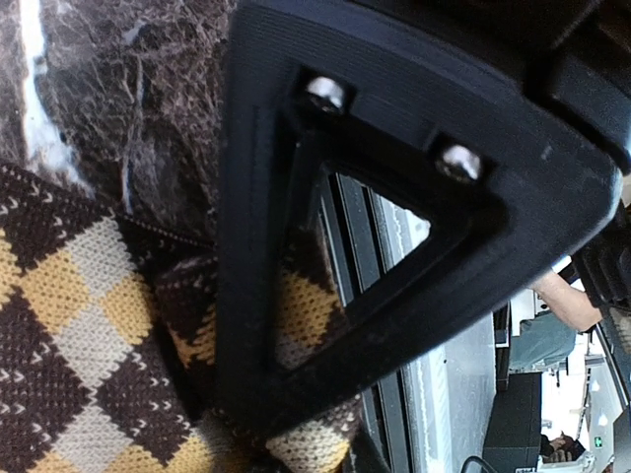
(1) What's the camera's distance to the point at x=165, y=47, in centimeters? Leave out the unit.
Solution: 7.9
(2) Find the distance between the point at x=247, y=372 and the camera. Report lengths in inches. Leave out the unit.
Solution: 2.4
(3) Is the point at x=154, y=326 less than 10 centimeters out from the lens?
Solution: yes
